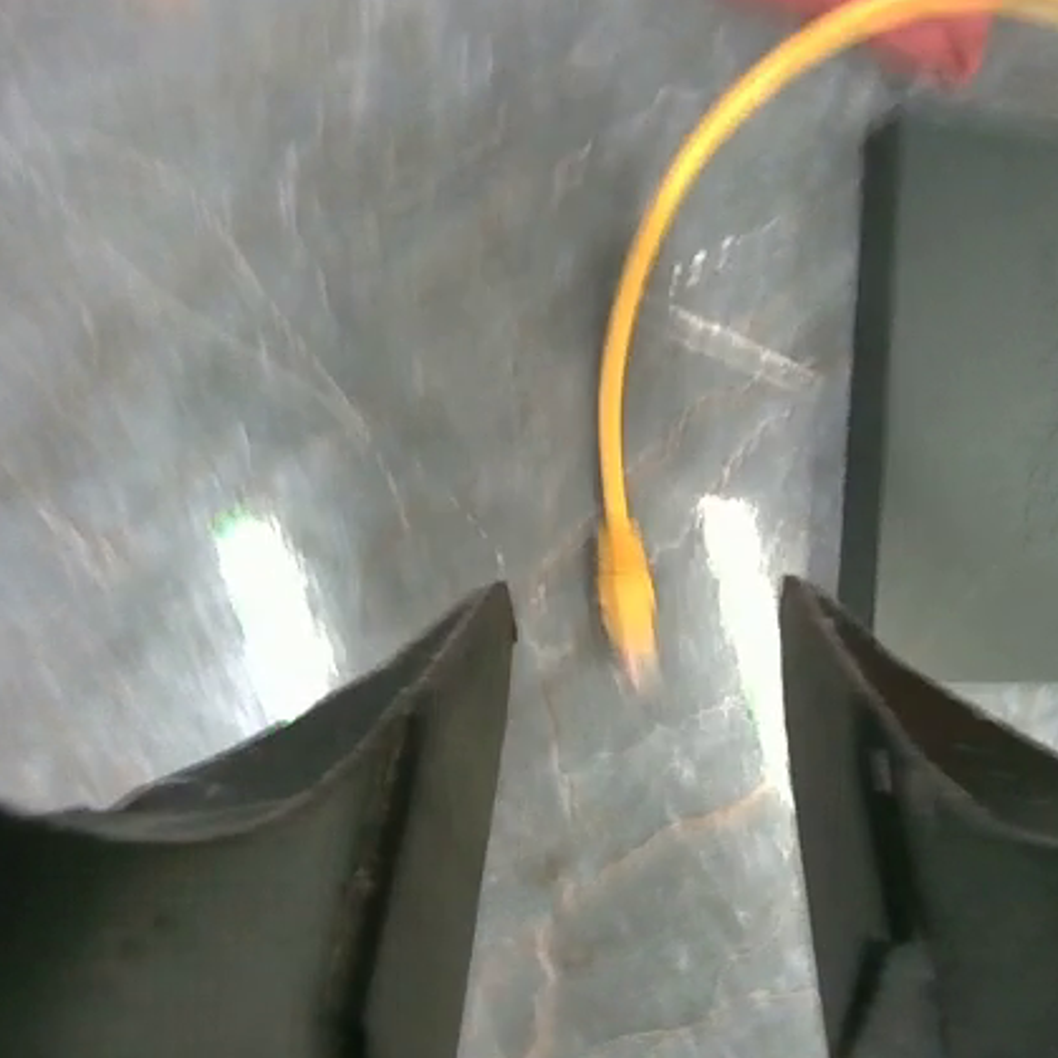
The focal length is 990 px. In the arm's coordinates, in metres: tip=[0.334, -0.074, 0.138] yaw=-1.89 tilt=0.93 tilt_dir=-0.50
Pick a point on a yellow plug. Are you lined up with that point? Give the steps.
Yellow plug: at (624, 571)
Going straight down, the gripper lands at: (543, 561)
Offset right in the picture ≈ 0.022 m
Offset up in the picture ≈ -0.003 m
Picture right, in the arm's axes = (cos(yaw), sin(yaw)) = (cos(-1.89), sin(-1.89)) = (-0.314, -0.949)
Picture up, in the arm's axes = (-sin(yaw), cos(yaw)) = (0.949, -0.314)
Move = offset right * picture right + offset up * picture up = 0.022 * (-0.314, -0.949) + (-0.003) * (0.949, -0.314) = (-0.010, -0.020) m
New position = tip + move = (0.334, -0.074) + (-0.010, -0.020) = (0.324, -0.094) m
Length of the move = sqrt((-0.010)^2 + (-0.020)^2) = 0.022 m
Lined up (within 0.02 m)? 0.022 >= 0.02, so no
